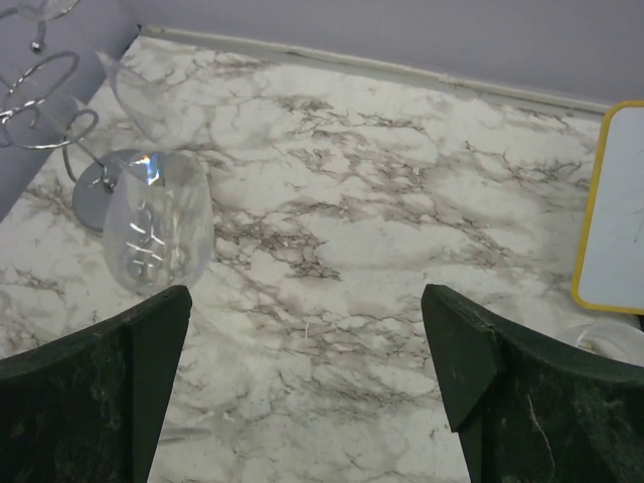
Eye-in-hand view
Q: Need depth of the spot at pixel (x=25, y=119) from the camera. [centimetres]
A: 65.1 cm
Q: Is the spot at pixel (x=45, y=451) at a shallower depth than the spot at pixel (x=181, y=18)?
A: Yes
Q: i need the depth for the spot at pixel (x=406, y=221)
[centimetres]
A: 51.7 cm
